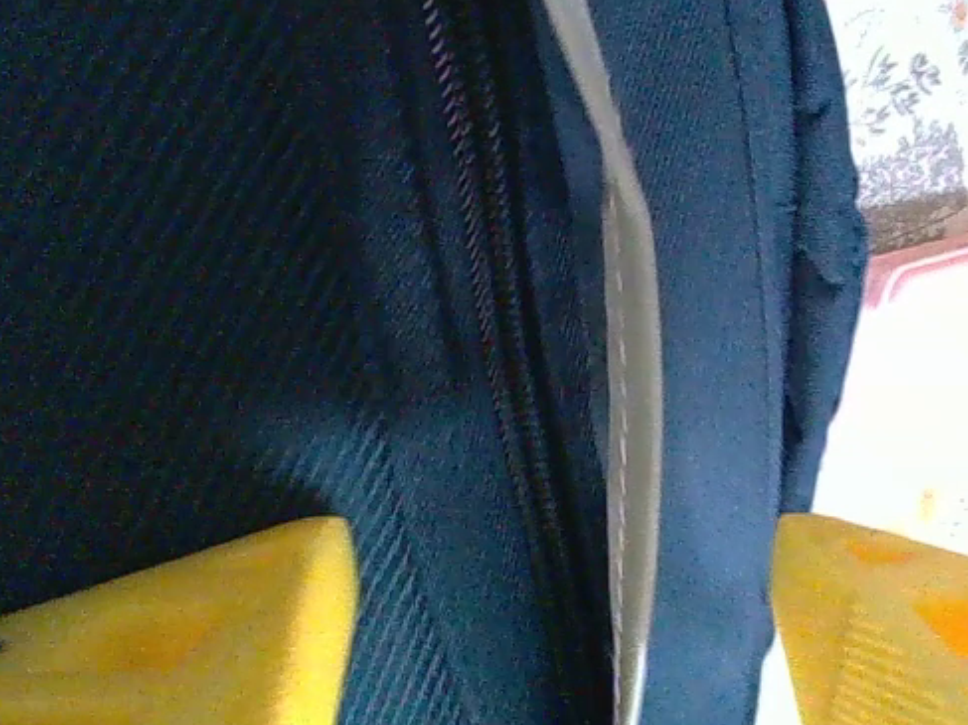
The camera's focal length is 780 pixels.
Prompt: lateral offset of the pink box at pixel [961, 267] from the gripper fingers?
Response: Right by 21 cm.

Prompt: distance from camera to the pink box at pixel [961, 267]?
Response: 39 cm.

